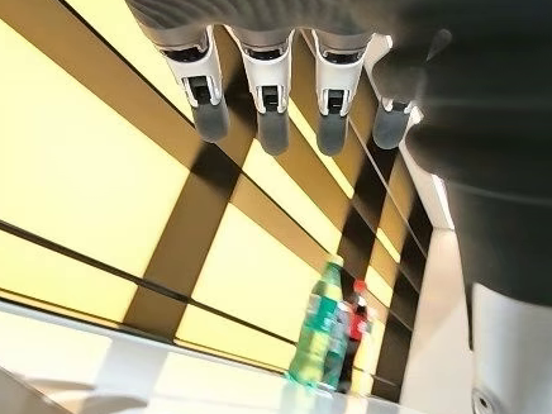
Depth reading at the spot at [209, 89], in centimetres?
16.0

Depth reading at the spot at [491, 336], in centimetres?
9.2

Depth reading at the spot at [466, 201], in centimetres?
7.5

Depth reading at the spot at [476, 163], in centimetres?
6.7

